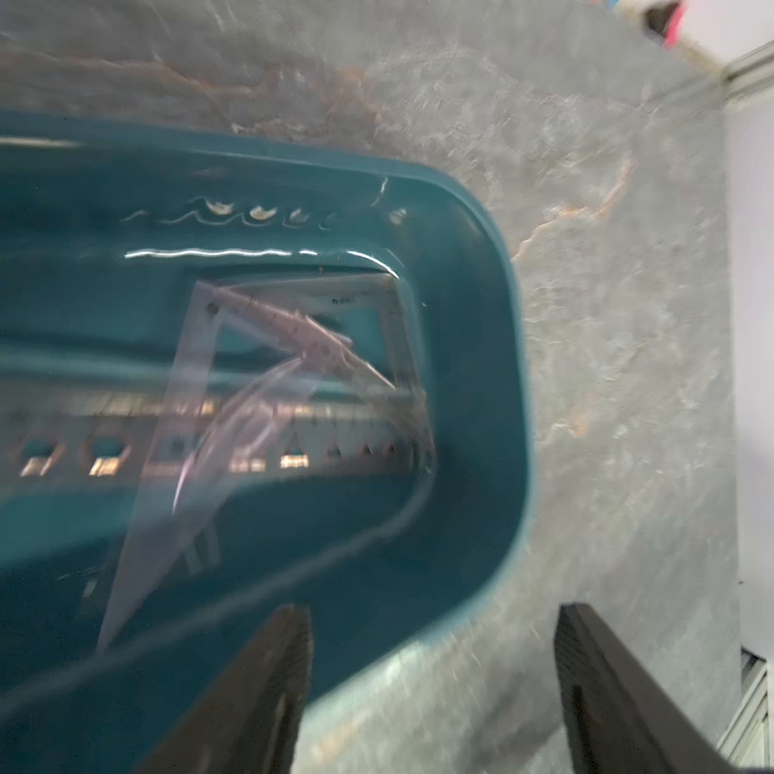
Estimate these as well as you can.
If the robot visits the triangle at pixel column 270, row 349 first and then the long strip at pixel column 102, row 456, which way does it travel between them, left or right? Left
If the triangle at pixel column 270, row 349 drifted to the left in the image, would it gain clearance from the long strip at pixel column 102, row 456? No
